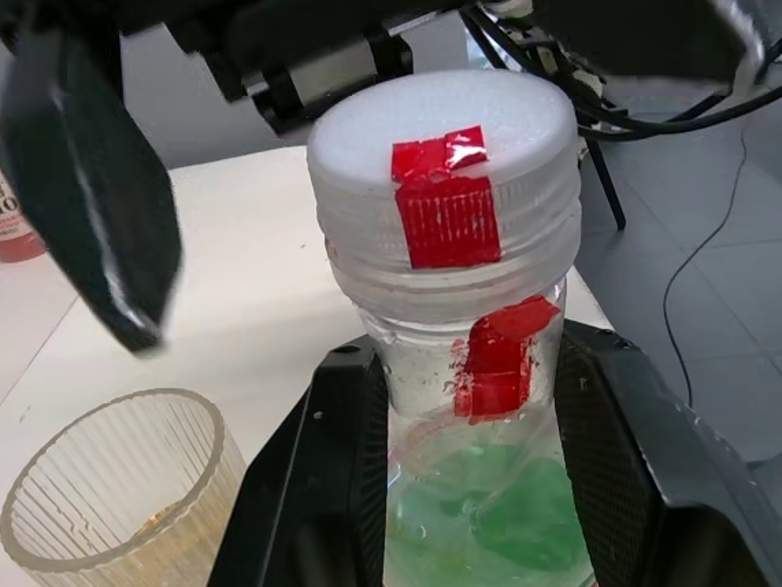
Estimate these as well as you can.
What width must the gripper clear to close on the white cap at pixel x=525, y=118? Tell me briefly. Around 1.3 in across.
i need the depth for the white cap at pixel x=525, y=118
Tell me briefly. It's 2.6 in away.
